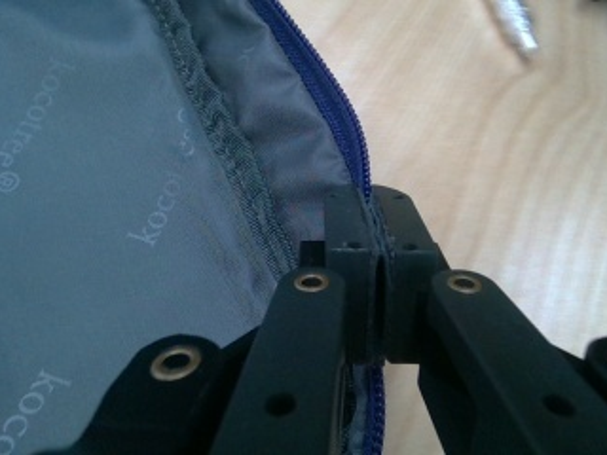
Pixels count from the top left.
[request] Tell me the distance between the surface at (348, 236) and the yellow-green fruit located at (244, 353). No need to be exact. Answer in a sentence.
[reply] I can't see the yellow-green fruit here.
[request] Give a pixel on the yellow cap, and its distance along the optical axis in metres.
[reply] The camera can't see the yellow cap from here.
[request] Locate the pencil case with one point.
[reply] (78, 190)
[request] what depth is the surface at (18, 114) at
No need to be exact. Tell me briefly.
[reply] Maybe 0.13 m.
